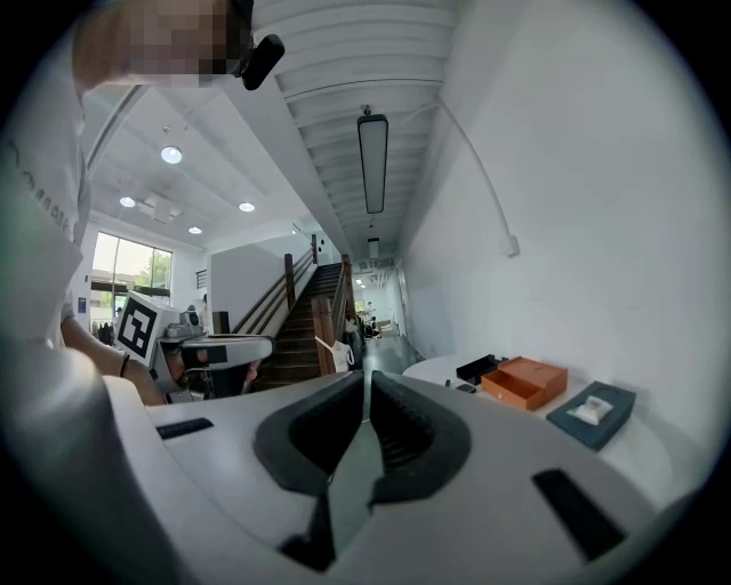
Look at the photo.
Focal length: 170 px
How far does the camera sit from the staircase at <303, 314>?
=> approx. 343 centimeters
Calculate the distance from the staircase at <303, 314> to the spot at <468, 238>.
=> approx. 322 centimeters
Not the pixel distance, the real one: how far is the spot at <340, 249> from the spot at <318, 142>?
=> approx. 247 centimeters
What's the depth to the spot at <318, 142>?
=> approx. 121 centimeters
